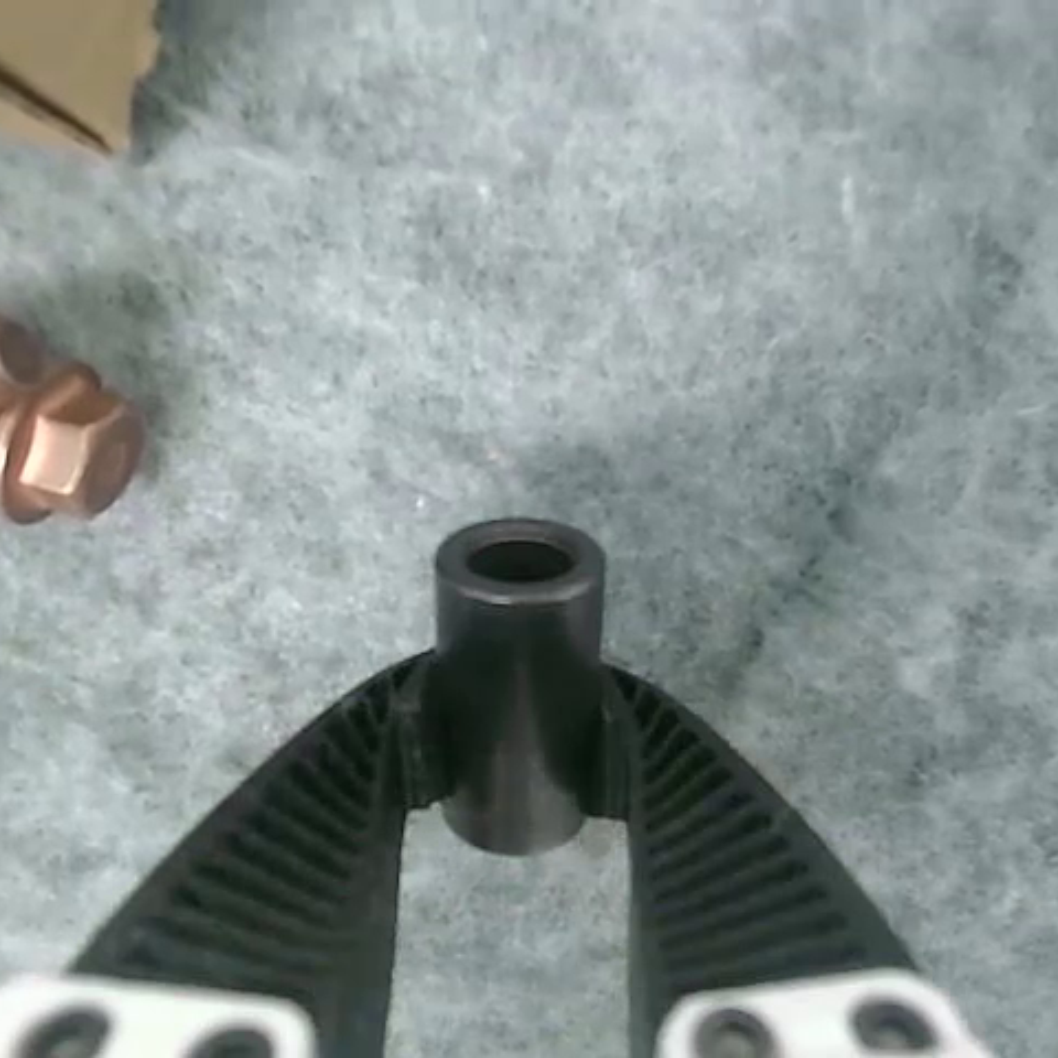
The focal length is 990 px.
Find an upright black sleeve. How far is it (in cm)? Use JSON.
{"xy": [516, 664], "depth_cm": 10.7}
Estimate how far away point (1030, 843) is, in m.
0.14
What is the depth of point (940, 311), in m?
0.13
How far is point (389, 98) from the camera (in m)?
0.13
